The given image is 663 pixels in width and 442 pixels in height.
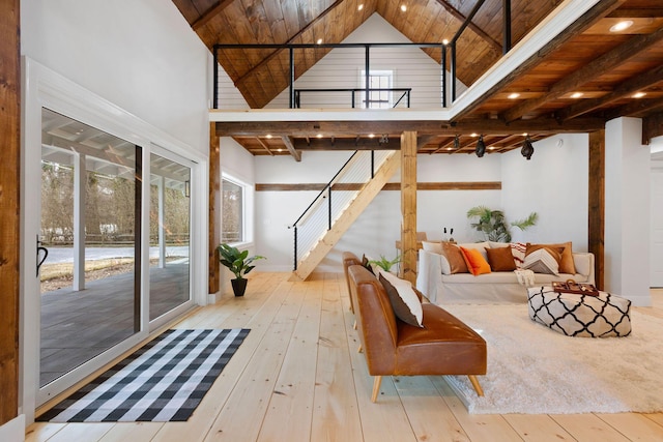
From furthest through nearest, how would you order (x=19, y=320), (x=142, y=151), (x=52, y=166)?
(x=142, y=151), (x=52, y=166), (x=19, y=320)

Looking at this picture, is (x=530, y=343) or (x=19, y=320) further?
(x=530, y=343)

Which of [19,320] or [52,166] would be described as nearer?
[19,320]

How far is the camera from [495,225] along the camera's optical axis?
7.81 meters

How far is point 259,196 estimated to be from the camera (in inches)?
315

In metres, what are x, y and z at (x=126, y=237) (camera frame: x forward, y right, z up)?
(3.13, -1.93, -0.16)

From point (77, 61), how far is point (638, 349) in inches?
205

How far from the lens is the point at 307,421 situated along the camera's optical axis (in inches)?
78.7

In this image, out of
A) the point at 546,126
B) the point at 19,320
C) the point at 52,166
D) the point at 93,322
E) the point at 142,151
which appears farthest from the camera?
the point at 546,126

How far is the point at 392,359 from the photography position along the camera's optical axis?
2.15 m

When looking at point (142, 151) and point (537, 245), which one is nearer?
point (142, 151)

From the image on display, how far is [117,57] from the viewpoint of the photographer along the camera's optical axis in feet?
9.16

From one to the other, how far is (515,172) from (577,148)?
1861 millimetres

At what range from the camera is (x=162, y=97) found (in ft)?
11.5

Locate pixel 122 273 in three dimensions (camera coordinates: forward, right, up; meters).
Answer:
(3.10, -1.95, -0.49)

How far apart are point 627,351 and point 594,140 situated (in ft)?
11.5

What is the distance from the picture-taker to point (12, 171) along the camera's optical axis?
70.4 inches

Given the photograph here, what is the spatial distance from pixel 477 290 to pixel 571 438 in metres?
2.96

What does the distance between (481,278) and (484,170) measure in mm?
4303

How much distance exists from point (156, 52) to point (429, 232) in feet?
21.8

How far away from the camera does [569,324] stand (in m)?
3.37

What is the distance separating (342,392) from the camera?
2.33 m

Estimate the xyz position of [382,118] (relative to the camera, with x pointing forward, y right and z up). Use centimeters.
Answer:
(503, 78, 156)
